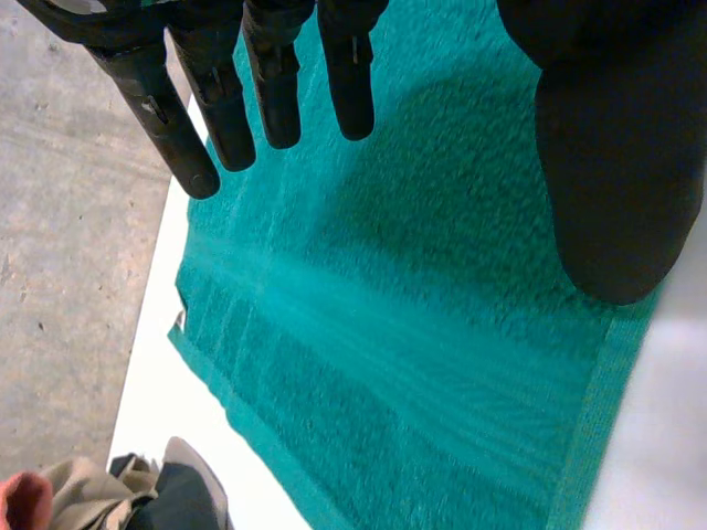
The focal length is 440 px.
[request] Estimate the camera's range to the surface at 420,506. Give it in metres.
[reply] 0.137 meters
[request] Estimate the true distance between the surface at 50,40 and the surface at 62,53. Give it in metres.
[reply] 0.016 meters
[request] Compute the depth of the surface at 451,496 in camera coordinates. Give it in metres.
[reply] 0.129 meters
[request] How far is the surface at 62,53 from where the picture was taken (metres)?
[reply] 0.489 meters
[request] From this vantage point, how far off is the surface at 590,479 (metres)?
[reply] 0.102 meters
[request] How far apart, point to point, are the surface at 267,367 and the surface at 420,506 (metres)?
[reply] 0.117 meters
